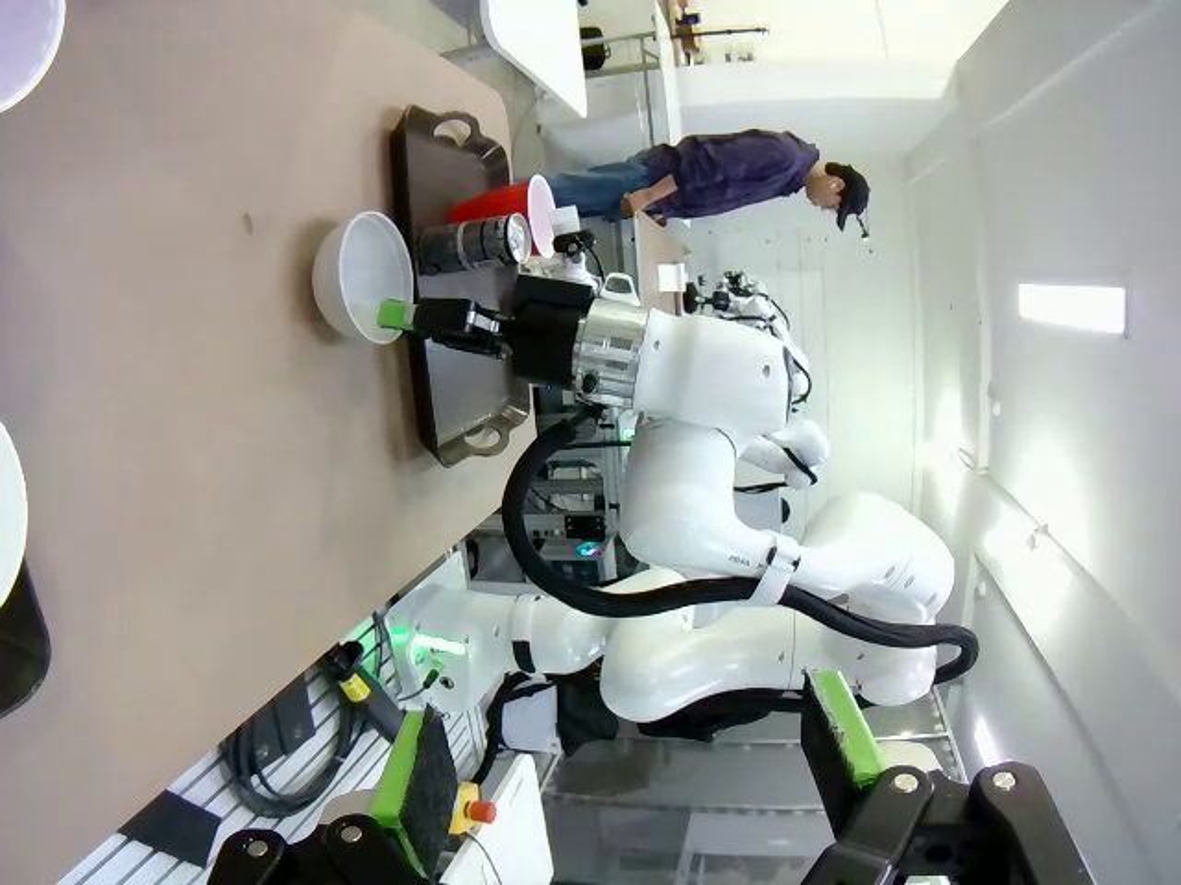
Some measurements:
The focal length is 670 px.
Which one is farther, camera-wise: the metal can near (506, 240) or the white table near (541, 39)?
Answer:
The white table.
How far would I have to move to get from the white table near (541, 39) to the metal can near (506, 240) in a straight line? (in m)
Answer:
0.730 m.
